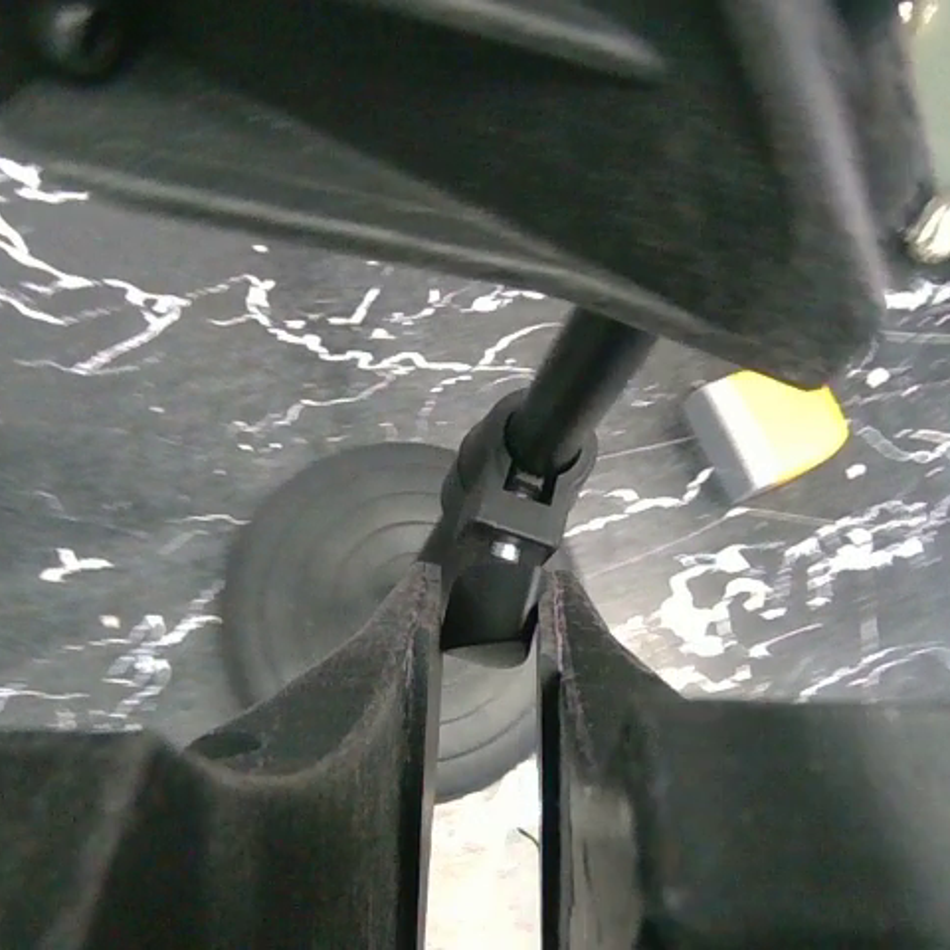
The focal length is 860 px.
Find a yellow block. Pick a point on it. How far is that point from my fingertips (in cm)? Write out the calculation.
Where the fingertips would meet: pixel (492, 585), depth ~ 14.9 cm
Yellow block: pixel (768, 424), depth ~ 31.3 cm
Ahead = object depth - fingertip depth = 31.3 - 14.9 = 16.4 cm
Right of the fingertips ~ 9.2 cm
Down from the fingertips ~ -3.9 cm
Distance = sqrt(ahead**2 + right**2 + down**2) = sqrt(16.4**2 + 9.2**2 + (-3.9)**2) = 19.2 cm
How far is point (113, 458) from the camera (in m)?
0.262
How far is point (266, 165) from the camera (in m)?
0.073
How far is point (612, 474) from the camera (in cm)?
31.2
